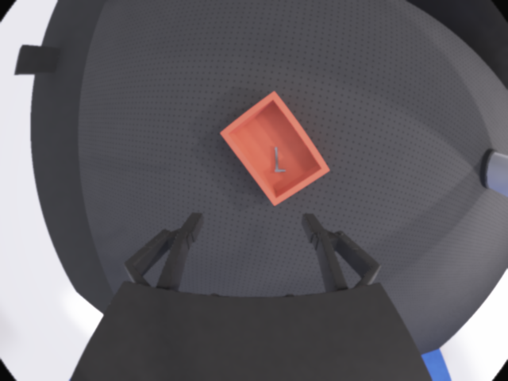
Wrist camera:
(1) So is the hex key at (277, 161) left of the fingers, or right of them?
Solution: right
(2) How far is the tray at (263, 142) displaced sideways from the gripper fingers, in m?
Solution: right: 0.015
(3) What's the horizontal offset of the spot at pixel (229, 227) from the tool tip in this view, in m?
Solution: left: 0.039
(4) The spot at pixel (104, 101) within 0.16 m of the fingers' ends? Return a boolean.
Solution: false
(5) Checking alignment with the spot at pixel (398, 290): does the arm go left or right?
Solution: right
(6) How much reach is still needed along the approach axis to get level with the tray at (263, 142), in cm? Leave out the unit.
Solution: 11.2
